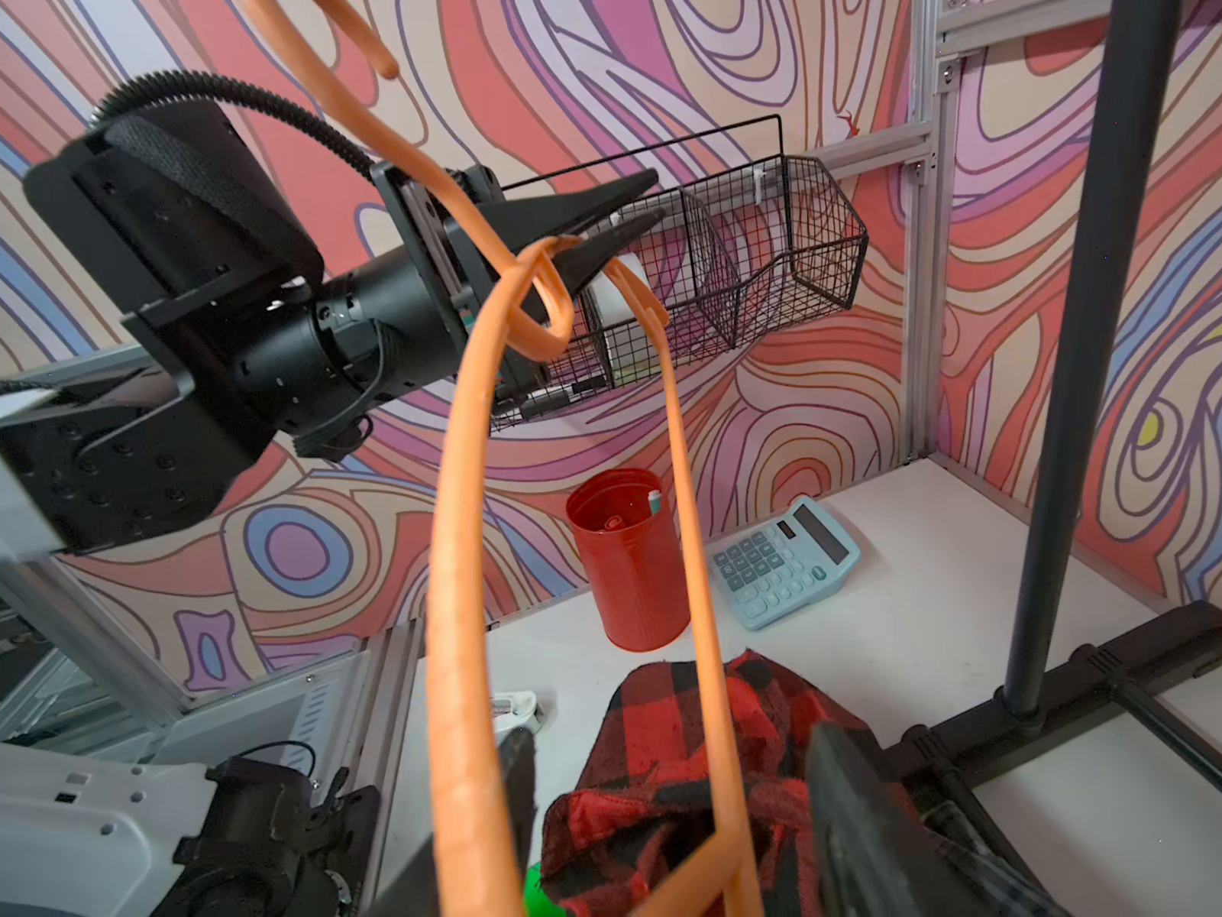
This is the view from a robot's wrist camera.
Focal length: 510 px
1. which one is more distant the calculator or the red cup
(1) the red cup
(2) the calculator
(2)
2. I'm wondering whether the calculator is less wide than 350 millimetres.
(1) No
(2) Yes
(2)
